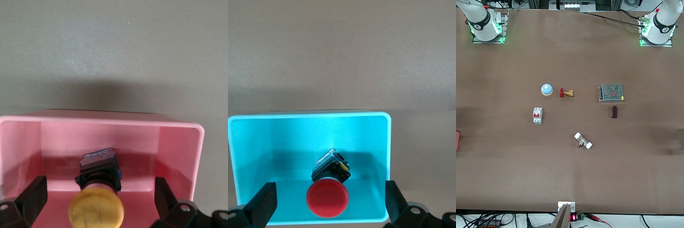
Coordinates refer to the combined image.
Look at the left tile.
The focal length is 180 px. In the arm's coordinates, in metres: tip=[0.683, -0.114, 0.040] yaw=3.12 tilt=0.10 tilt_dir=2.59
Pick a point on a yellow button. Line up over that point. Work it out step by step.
Yellow button: at (95, 211)
Going straight down, the gripper lands at: (102, 181)
Gap right in the image ≈ -0.006 m
Gap up in the image ≈ 0.005 m (as if seen from straight overhead; perspective puts the point's pixel below the landing spot)
Image right, in the arm's axes = (cos(yaw), sin(yaw)) = (cos(3.12), sin(3.12)) = (-1.000, 0.022)
Image up, in the arm's axes = (-sin(yaw), cos(yaw)) = (-0.022, -1.000)
Move = gap right × image right + gap up × image up = -0.006 × (-1.000, 0.022) + 0.005 × (-0.022, -1.000) = (0.006, -0.005) m
Goal = tip + move = (0.683, -0.114) + (0.006, -0.005) = (0.689, -0.119) m
Length of the move = √(0.006² + (-0.005)²) = 0.008 m
Lined up already (within 0.02 m)? 0.008 < 0.02, so yes
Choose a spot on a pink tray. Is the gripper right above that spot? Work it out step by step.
Pink tray: at (177, 147)
Going straight down, the gripper lands at: (102, 181)
Gap right in the image ≈ 0.067 m
Gap up in the image ≈ 0.029 m
Image right, in the arm's axes = (cos(yaw), sin(yaw)) = (cos(3.12), sin(3.12)) = (-1.000, 0.022)
Image up, in the arm's axes = (-sin(yaw), cos(yaw)) = (-0.022, -1.000)
Move = gap right × image right + gap up × image up = 0.067 × (-1.000, 0.022) + 0.029 × (-0.022, -1.000) = (-0.068, -0.028) m
Goal = tip + move = (0.683, -0.114) + (-0.068, -0.028) = (0.615, -0.142) m
Length of the move = √((-0.068)² + (-0.028)²) = 0.074 m
Lined up (within 0.02 m)? 0.074 ≥ 0.02, so no
